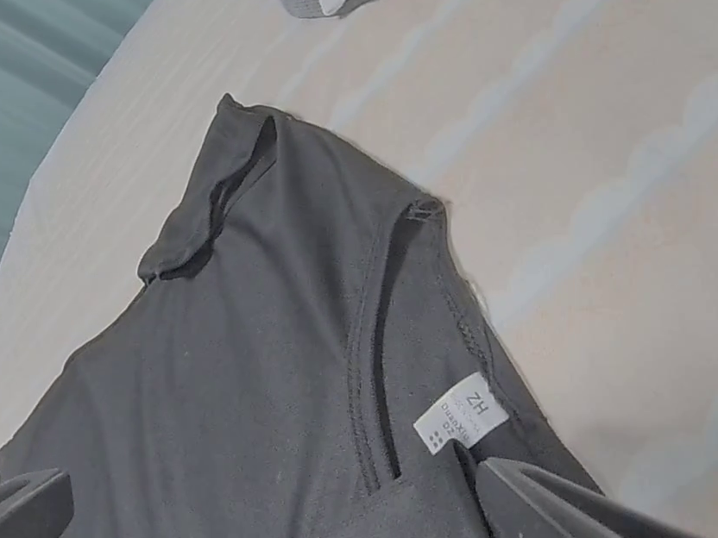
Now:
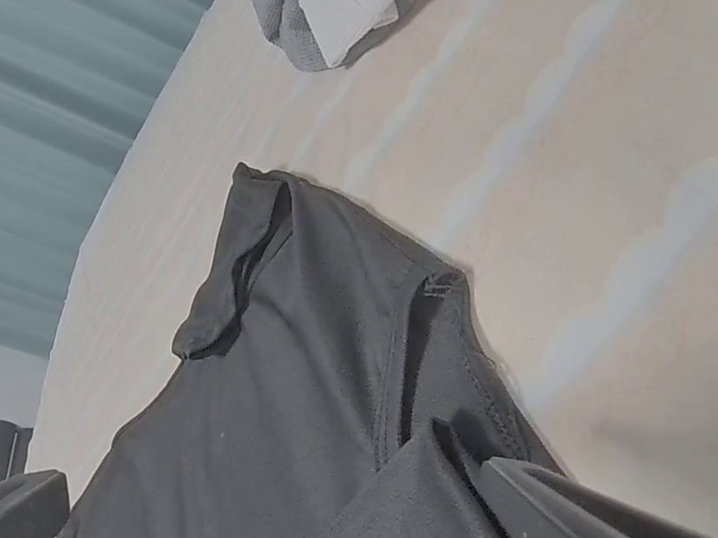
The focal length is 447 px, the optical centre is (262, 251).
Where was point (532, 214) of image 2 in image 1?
[509, 158]
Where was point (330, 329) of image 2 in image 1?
[309, 250]
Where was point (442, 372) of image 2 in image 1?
[416, 289]
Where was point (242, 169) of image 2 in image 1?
[227, 101]
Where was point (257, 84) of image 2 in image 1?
[243, 26]
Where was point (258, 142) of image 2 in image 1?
[242, 78]
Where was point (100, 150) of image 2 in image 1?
[63, 85]
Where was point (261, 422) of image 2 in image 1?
[230, 339]
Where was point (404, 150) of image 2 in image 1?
[392, 96]
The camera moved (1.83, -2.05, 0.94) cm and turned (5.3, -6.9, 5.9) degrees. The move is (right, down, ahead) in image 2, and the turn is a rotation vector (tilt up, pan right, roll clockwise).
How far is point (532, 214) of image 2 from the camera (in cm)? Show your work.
In image 1: (509, 158)
Lens distortion: too large to triangulate
Depth by eye ≈ 14.7 cm
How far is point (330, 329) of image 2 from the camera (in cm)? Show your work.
In image 1: (309, 250)
Lens distortion: small
With the camera's turn undone = (309, 250) rotated by (-5.3, 6.9, -5.9) degrees = (366, 284)
Disparity in y = 284 − 329 = -45 px
Pixels from centre = 284 − 251 = 33 px
Depth = (focal length × move down − pixels from centre × move ahead) ÷ disparity = (447 × (-2.05) − 33 × 0.94) ÷ (-45) = (-916.35 − 31.02) ÷ (-45) = -947.37 ÷ (-45) = 21.1 cm
